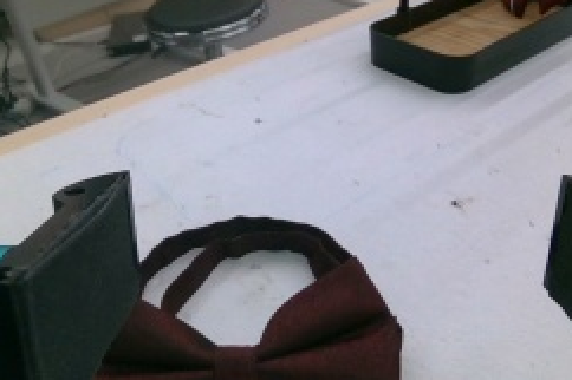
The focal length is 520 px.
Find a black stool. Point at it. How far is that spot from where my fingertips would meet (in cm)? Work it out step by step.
Where the fingertips would meet: at (334, 208), depth ≈ 11.4 cm
Black stool: at (204, 15), depth ≈ 123.1 cm
Ahead = object depth - fingertip depth = 123.1 - 11.4 = 111.7 cm
Right of the fingertips ≈ -21.8 cm
Down from the fingertips ≈ -39.0 cm
Total distance = √(ahead² + right² + down²) = √(111.7² + (-21.8)² + (-39.0)²) = 120.3 cm
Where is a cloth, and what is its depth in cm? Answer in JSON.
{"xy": [322, 357], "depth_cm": 18.8}
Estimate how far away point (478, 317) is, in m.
0.22
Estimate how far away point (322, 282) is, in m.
0.20
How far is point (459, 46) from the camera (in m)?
0.42
